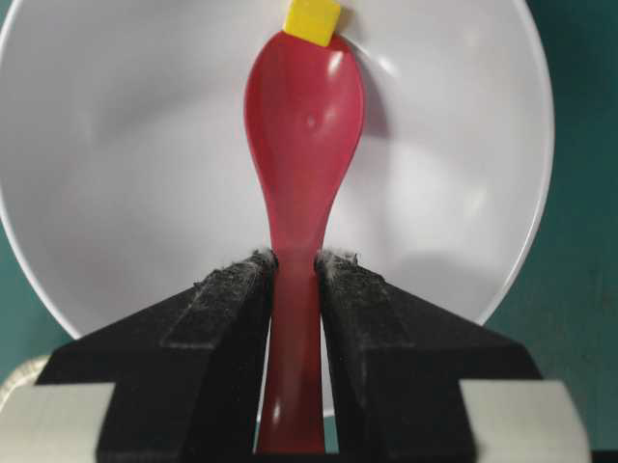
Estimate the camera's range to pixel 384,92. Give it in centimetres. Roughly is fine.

Approx. 22 centimetres.

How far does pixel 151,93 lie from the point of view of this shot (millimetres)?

Approx. 216 millimetres.

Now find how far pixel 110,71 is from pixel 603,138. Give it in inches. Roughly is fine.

Approx. 7 inches.

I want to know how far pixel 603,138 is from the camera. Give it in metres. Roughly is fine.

Approx. 0.23 metres.

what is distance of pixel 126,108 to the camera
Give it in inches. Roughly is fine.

Approx. 8 inches.

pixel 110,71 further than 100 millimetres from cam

Yes.

